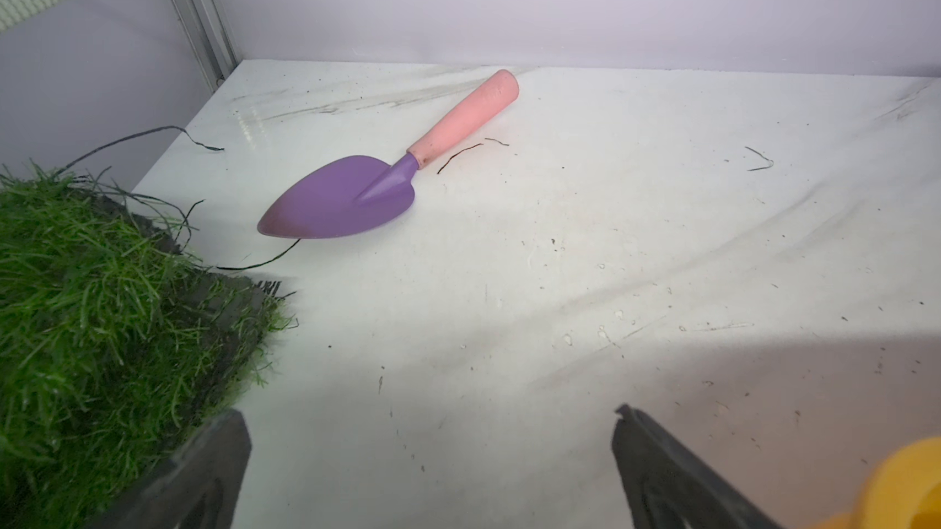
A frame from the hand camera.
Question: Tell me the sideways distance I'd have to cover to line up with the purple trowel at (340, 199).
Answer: left 6.5 centimetres

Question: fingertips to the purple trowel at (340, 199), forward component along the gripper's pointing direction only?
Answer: 16.6 centimetres

